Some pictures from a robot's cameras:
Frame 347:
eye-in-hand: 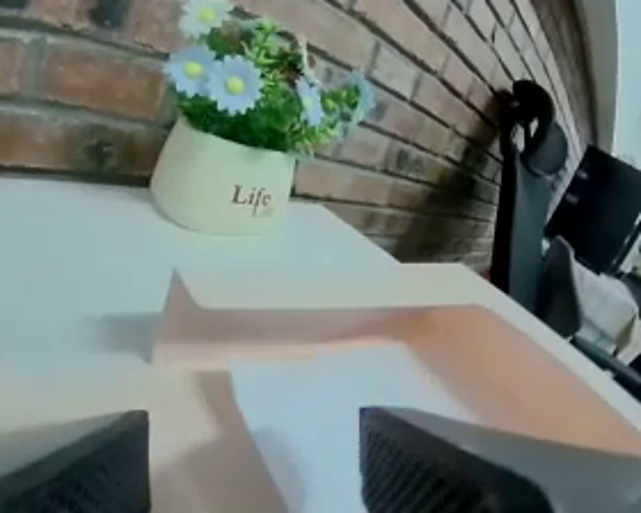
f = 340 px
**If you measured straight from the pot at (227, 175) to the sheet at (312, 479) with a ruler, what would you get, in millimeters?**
205

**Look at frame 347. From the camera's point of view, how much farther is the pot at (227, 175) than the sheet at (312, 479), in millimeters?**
120

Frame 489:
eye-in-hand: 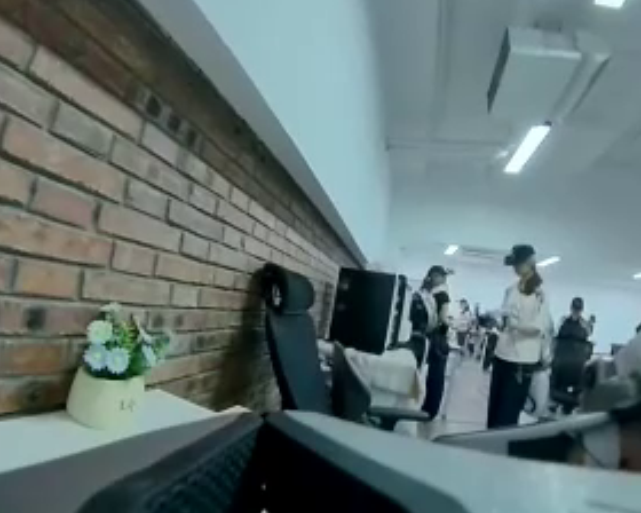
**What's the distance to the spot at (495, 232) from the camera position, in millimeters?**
4592

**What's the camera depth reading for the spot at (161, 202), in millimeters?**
631

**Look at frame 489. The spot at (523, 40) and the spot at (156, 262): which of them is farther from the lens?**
spot at (523, 40)

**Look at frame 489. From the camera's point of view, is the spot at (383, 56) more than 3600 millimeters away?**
No.

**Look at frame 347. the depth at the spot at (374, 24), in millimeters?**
381

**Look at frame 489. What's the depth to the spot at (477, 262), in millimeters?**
4775

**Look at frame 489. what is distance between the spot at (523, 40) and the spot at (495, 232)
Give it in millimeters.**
2987

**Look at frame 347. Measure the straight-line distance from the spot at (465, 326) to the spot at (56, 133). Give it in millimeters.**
340

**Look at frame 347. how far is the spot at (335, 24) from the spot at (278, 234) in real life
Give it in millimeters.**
249

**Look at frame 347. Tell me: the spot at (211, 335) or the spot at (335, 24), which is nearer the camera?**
spot at (211, 335)

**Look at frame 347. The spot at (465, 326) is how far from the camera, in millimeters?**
218

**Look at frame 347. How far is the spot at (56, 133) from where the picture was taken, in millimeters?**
221

